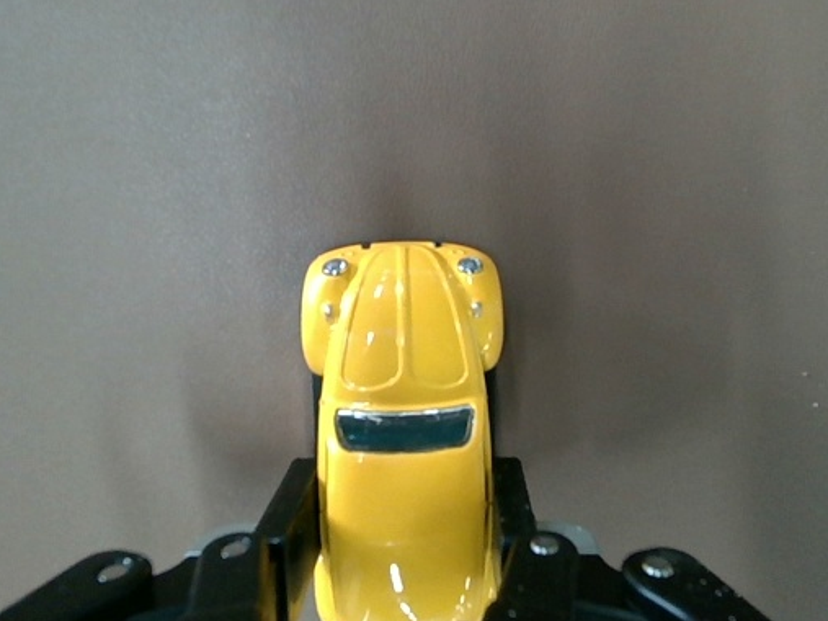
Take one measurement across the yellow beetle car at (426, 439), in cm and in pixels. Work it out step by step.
Physical size: about 3.5 cm
Edge pixels: (317, 439), (490, 439)
Apparent size = 490 - 317 = 173 px
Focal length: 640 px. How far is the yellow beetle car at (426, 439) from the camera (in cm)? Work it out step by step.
Distance = focal length * physical size / apparent size = 640 * 3.5 / 173 = 12.9 cm
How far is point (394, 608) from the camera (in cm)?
12.8
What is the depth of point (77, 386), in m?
0.16
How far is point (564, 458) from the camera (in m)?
0.17
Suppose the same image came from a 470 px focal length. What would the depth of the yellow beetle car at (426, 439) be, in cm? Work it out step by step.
Distance = focal length * physical size / apparent size = 470 * 3.5 / 173 = 9.5 cm
